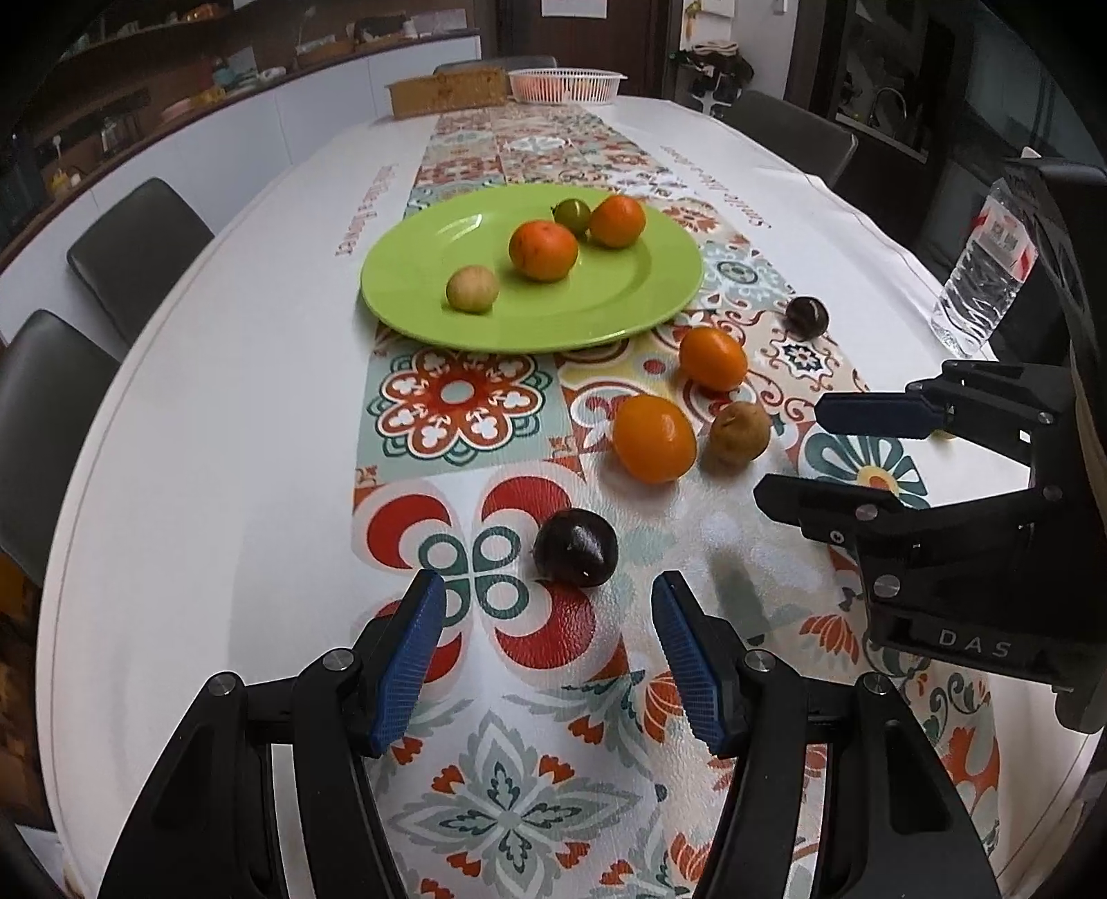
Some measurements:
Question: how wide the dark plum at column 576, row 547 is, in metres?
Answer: 0.028 m

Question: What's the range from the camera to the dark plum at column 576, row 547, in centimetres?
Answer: 13.7 cm

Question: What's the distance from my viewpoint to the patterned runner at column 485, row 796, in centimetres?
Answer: 11.1 cm

